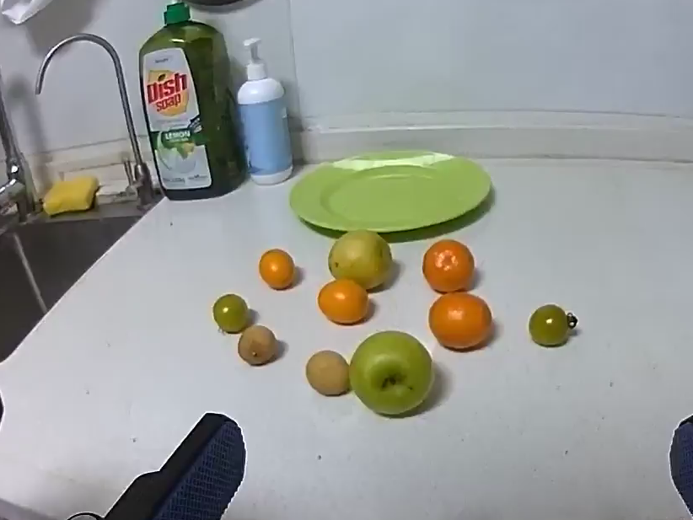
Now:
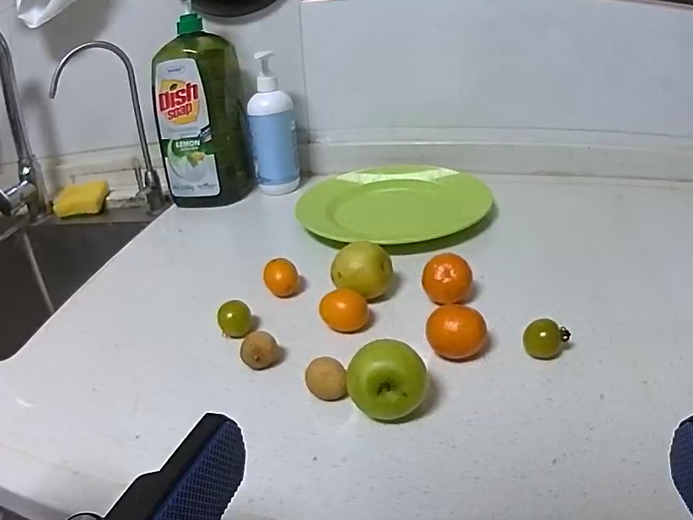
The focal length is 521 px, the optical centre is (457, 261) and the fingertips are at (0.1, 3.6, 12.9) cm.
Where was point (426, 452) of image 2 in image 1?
[433, 447]
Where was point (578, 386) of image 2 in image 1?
[587, 373]
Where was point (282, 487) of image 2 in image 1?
[285, 488]
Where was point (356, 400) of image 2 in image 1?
[359, 395]
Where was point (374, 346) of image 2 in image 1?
[377, 339]
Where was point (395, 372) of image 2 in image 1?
[399, 366]
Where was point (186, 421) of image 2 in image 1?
[185, 421]
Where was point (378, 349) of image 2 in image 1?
[381, 342]
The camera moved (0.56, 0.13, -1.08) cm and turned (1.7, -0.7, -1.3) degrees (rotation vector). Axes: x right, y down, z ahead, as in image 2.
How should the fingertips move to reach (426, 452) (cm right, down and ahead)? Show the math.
In image 1: (433, 447)
Lens distortion: too large to triangulate
Estimated depth ≈ 29.4 cm
Right of the camera ≈ -1.9 cm
Down from the camera ≈ 11.3 cm
From the fingertips = (right, down, depth) − fingertips = (-1.9, 11.3, 29.4) − (0.1, 3.6, 12.9) = (-2.0, 7.7, 16.5) cm
Is that point where the fingertips would close? no
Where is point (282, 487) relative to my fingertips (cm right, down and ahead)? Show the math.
In image 1: (285, 488)
Lens distortion: too large to triangulate
Estimated depth ≈ 26.6 cm
Right of the camera ≈ -10.0 cm
Down from the camera ≈ 12.9 cm
From the fingertips = (right, down, depth) − fingertips = (-10.0, 12.9, 26.6) − (0.1, 3.6, 12.9) = (-10.1, 9.3, 13.7) cm
Is that point where the fingertips would close? no
